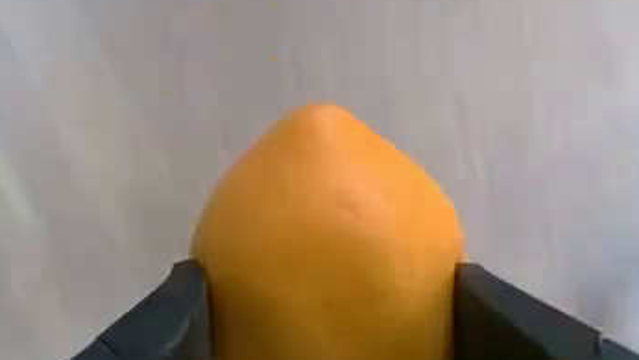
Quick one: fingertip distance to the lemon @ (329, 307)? Around 0.018 meters, I'd say.
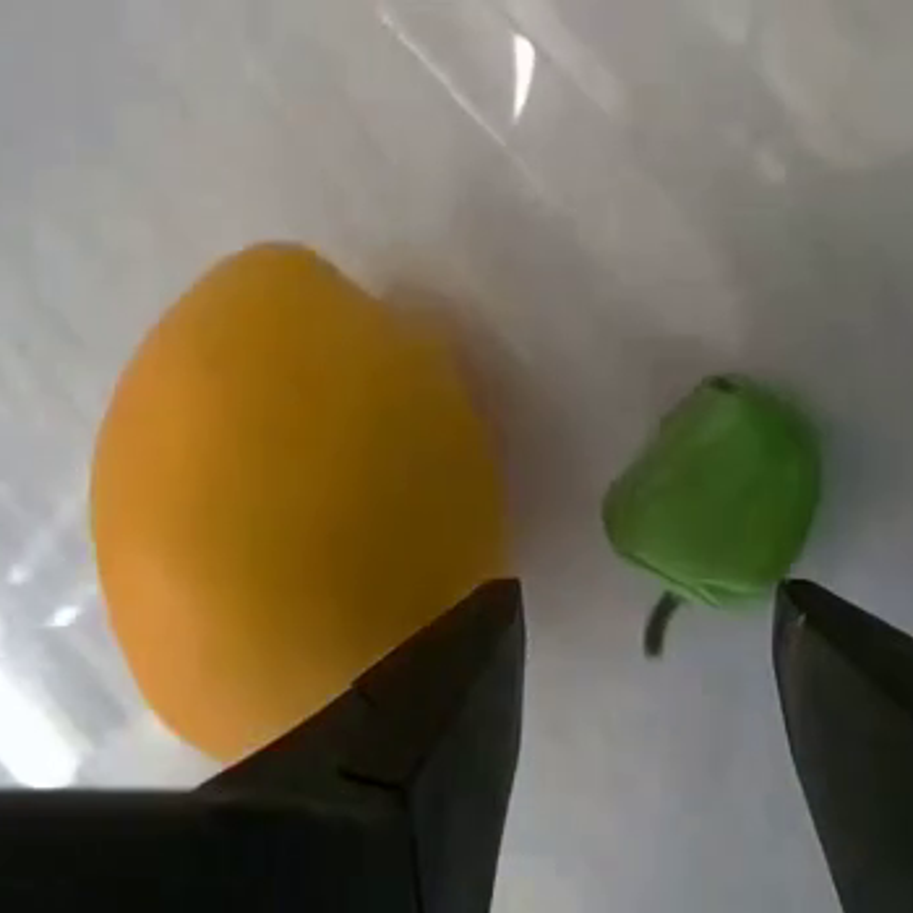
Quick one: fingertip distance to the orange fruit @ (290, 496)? Around 0.051 meters, I'd say.
